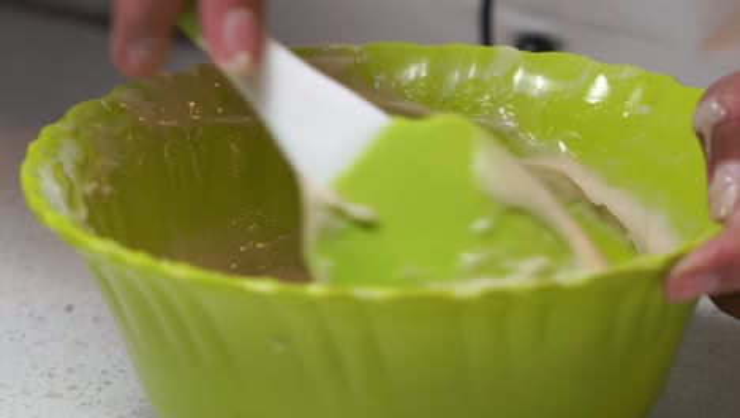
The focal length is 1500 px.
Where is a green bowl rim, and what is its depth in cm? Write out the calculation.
Position in the image: (277, 285)
Edge pixels: (30, 205), (685, 252)
Apparent size = √((685 − 30)² + (252 − 205)²) = 657 px
True size ≈ 23.3 cm
Depth = focal length × true size / apparent size = 1500 × 23.3 / 657 = 53.2 cm
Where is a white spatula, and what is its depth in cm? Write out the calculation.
Position in the image: (304, 111)
Edge pixels: (182, 19), (359, 154)
Apparent size = √((359 − 182)² + (154 − 19)²) = 223 px
True size ≈ 9.0 cm
Depth = focal length × true size / apparent size = 1500 × 9.0 / 223 = 60.5 cm
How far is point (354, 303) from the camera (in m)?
0.50
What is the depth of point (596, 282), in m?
0.51
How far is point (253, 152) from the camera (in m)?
0.76
